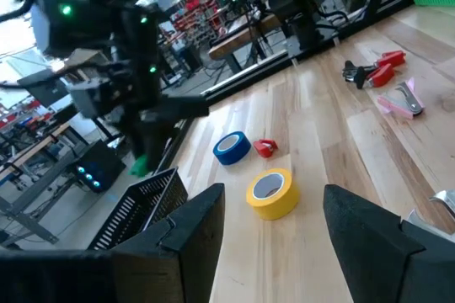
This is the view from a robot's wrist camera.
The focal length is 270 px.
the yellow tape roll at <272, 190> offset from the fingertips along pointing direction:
0.190 m
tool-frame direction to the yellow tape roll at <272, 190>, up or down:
down
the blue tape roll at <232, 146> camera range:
0.448 m
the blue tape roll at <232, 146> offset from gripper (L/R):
0.048 m left
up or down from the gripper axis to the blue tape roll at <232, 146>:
down
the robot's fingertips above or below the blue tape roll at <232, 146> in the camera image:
below
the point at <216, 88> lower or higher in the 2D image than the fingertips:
higher
